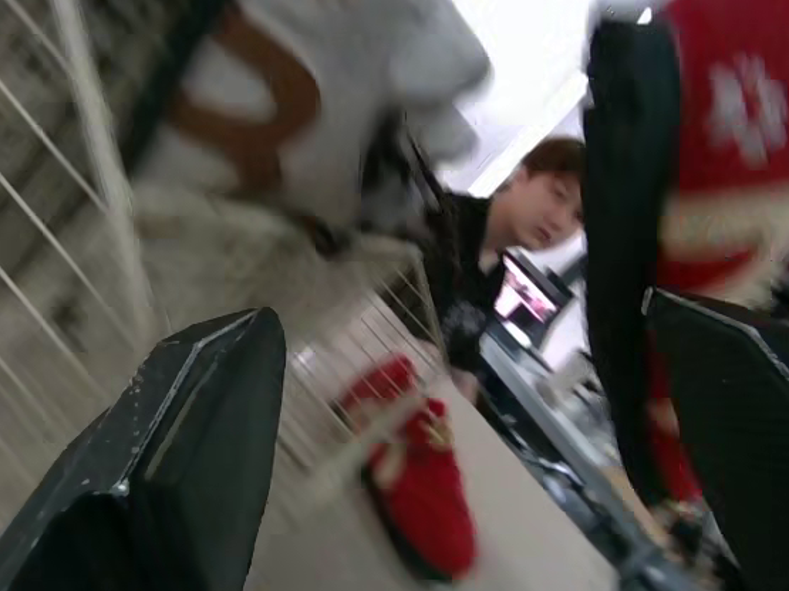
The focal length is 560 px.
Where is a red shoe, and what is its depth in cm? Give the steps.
Position in the image: (411, 476)
Opposite edges: (401, 430), (437, 580)
Size in the image = √((437 − 401)² + (580 − 430)²) = 154 px
True size ≈ 10.7 cm
Distance from the camera = focal length × true size ÷ size in the image = 560 × 10.7 ÷ 154 = 38.9 cm
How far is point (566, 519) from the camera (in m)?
0.67
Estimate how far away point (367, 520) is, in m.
0.37
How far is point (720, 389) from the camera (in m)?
0.08
